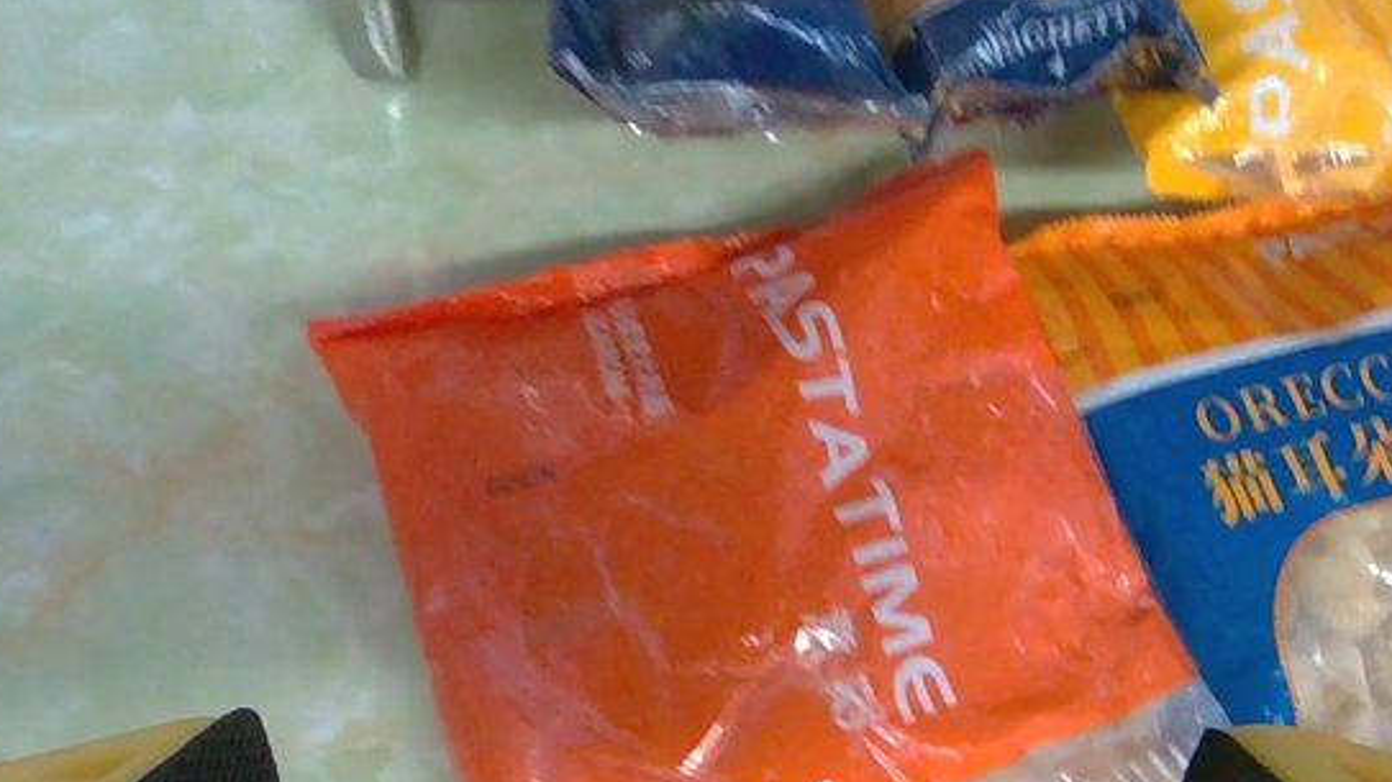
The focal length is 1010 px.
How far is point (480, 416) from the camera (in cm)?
22.7
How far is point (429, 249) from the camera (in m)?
0.286
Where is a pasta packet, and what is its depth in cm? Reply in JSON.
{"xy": [826, 706], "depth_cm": 20.9}
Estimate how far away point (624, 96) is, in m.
0.208
